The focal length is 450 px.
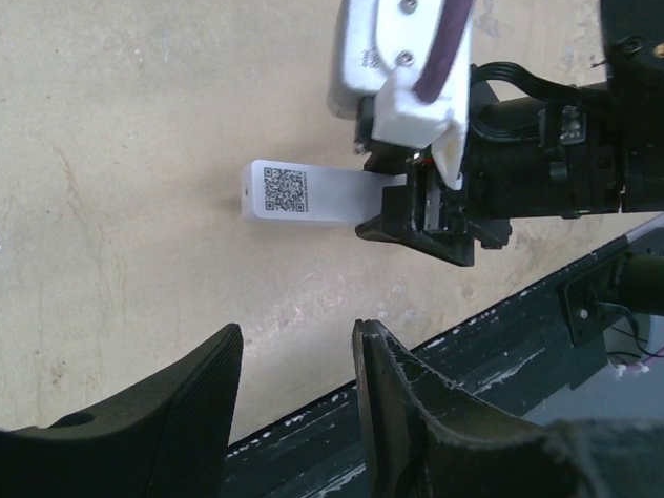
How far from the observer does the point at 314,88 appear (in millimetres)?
330

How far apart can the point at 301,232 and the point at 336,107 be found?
180 millimetres

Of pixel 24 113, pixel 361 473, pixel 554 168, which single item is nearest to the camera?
pixel 554 168

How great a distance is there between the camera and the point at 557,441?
35 millimetres

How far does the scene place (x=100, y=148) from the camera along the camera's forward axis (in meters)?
0.267

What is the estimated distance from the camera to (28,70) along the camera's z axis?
9.81 inches

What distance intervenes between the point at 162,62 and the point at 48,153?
0.288ft

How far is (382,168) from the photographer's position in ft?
1.010

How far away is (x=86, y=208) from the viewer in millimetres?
265

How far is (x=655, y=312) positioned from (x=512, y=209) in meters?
0.350

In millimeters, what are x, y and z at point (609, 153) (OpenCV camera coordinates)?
(108, -37, 175)

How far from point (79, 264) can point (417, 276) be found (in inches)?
9.83

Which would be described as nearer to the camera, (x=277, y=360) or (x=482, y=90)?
(x=482, y=90)

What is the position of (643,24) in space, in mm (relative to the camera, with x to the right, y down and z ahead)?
(79, -57, 114)

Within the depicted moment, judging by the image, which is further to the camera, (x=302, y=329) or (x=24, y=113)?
(x=302, y=329)

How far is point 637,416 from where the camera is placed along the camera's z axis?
525 millimetres

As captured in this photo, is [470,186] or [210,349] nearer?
[210,349]

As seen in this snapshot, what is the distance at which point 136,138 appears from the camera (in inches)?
10.86

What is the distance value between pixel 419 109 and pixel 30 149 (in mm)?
226

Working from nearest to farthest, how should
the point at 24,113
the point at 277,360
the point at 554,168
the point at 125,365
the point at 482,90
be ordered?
the point at 554,168, the point at 482,90, the point at 24,113, the point at 125,365, the point at 277,360

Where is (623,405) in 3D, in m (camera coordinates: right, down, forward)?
(0.333, 0.178, 0.512)

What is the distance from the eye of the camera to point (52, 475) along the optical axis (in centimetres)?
4.5

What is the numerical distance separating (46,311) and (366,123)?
21.9 centimetres
